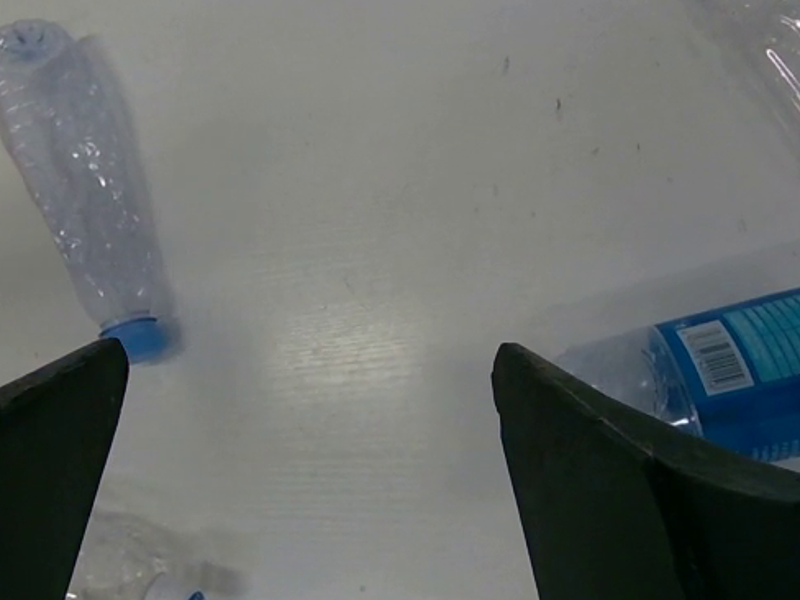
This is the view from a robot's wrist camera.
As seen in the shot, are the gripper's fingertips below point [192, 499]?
no

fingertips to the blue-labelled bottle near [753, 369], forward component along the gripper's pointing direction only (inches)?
1.7 in

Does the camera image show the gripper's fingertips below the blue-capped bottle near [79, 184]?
yes

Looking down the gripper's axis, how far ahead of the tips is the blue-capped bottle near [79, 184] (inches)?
8.8 in

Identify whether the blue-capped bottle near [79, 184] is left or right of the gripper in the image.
left

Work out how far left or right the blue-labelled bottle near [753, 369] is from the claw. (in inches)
6.3 in to the right

